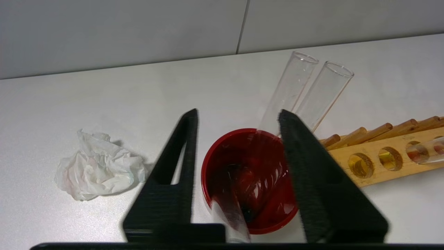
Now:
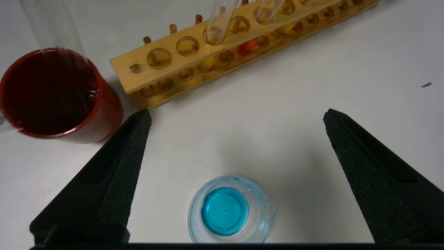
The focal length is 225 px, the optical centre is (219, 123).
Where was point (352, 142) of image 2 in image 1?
on the gripper
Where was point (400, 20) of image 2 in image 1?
out of view
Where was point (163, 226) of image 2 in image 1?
out of view
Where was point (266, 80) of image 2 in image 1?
[421, 199]
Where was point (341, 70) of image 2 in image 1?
out of view
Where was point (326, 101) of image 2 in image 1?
out of view
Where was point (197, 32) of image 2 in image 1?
[399, 145]
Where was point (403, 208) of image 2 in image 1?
on the gripper
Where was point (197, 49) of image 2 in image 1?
[399, 163]
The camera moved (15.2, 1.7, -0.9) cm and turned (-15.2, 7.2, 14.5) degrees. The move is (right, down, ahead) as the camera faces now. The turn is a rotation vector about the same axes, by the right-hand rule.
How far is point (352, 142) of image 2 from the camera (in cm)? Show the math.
Match in image 1: it moves with the camera, so can't triangulate
Estimated depth ~ 9.5 cm
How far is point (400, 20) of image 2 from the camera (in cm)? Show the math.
Match in image 1: out of view, so can't triangulate
Estimated depth ~ 37.2 cm
